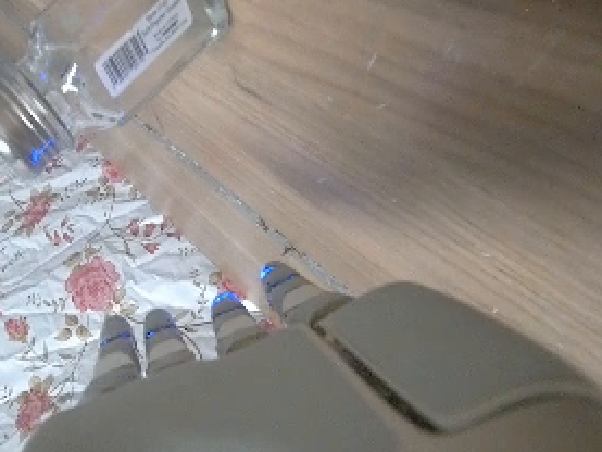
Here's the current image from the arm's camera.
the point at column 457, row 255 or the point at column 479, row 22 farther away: the point at column 457, row 255
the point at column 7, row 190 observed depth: 29.5 in
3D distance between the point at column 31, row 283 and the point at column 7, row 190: 7.9 in
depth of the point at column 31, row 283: 25.5 in
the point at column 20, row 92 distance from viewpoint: 5.8 in
